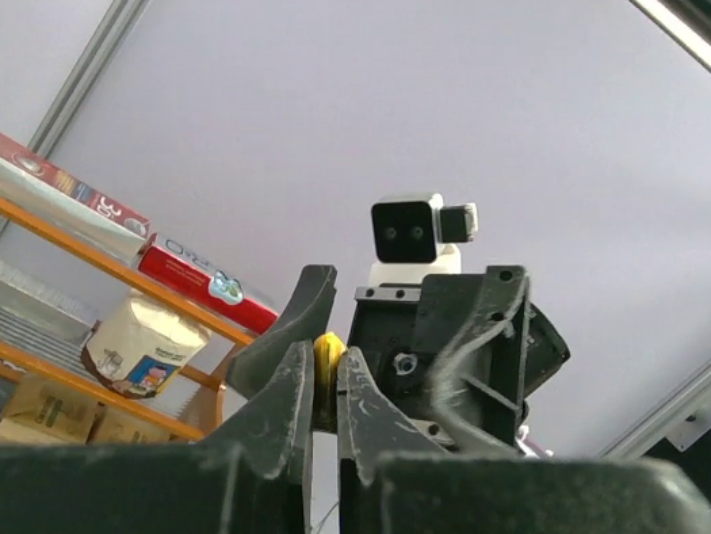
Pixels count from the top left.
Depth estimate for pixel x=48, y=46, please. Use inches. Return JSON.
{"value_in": 29.4}
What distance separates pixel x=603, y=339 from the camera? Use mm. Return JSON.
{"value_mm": 843}
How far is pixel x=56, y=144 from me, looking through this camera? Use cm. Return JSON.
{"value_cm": 86.1}
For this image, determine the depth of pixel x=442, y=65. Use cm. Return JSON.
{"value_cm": 80.0}
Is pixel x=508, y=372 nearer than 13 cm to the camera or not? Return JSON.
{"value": false}
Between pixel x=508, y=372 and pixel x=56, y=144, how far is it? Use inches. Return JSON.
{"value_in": 34.2}
